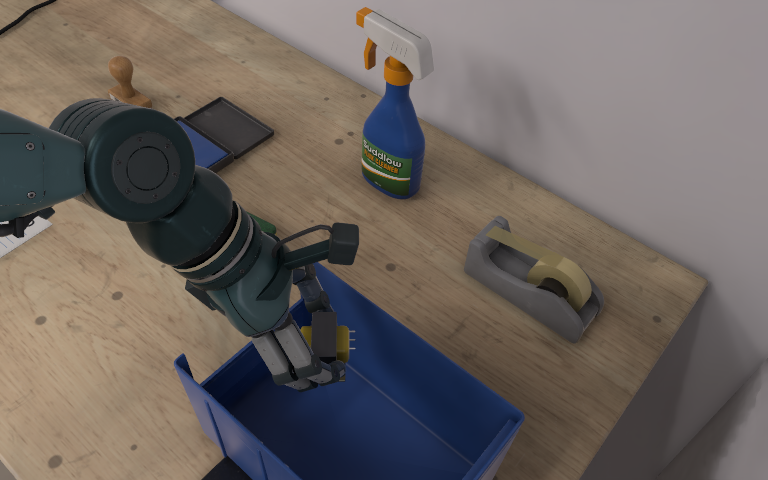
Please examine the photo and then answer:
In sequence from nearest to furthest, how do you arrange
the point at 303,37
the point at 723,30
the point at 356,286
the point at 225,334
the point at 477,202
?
the point at 723,30 < the point at 225,334 < the point at 356,286 < the point at 477,202 < the point at 303,37

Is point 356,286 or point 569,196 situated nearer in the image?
point 356,286

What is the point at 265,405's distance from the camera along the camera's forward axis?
2.072ft

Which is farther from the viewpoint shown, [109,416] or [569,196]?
[569,196]

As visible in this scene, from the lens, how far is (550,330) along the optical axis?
728 mm

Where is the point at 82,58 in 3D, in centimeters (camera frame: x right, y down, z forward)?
(-45.5, -27.4, 100.8)

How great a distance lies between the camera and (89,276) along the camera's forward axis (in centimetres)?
74.6

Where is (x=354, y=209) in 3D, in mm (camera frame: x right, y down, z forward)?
(-37, -38, 831)

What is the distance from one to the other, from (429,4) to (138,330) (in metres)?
0.52

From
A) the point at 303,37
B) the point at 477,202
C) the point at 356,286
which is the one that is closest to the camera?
the point at 356,286

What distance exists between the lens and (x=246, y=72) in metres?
1.00

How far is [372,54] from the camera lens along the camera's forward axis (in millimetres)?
750

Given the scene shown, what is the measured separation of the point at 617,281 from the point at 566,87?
0.23 m

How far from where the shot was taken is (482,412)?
1.781 ft

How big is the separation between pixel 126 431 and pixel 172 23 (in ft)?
2.30

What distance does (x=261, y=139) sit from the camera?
0.90 m

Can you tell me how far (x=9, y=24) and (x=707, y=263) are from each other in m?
1.06

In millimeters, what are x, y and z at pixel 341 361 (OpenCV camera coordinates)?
(-33, 96, 525)

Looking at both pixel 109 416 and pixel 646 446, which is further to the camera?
pixel 646 446

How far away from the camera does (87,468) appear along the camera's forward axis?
60.7cm

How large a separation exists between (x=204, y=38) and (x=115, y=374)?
59.6 cm

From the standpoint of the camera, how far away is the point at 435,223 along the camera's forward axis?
822 mm
